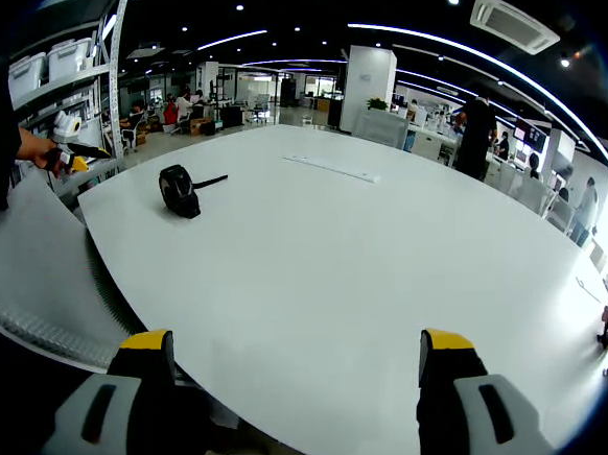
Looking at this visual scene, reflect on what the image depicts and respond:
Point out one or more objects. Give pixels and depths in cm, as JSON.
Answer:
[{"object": "tape measure", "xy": [178, 191], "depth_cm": 33.8}]

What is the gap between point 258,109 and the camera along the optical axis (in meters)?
5.089

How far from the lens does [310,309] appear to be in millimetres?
239

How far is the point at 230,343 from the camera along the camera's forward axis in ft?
0.629

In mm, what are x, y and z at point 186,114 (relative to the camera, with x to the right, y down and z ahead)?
(-2567, -2515, 3908)

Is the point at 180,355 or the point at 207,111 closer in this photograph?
the point at 180,355

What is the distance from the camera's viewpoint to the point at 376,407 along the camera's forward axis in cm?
14.5

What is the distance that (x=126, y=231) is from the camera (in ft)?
1.032

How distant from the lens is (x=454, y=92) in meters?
4.507

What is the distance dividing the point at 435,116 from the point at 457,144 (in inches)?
116.40

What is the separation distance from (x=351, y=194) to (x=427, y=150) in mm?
2765

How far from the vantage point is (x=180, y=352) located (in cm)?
17.1

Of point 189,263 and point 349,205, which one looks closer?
point 189,263

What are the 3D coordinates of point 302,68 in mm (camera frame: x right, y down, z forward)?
(-11, -4587, 5165)

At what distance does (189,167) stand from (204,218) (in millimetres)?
306

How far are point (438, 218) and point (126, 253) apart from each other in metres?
0.628

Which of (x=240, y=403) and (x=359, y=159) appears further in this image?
(x=359, y=159)

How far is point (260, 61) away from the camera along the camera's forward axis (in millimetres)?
5188
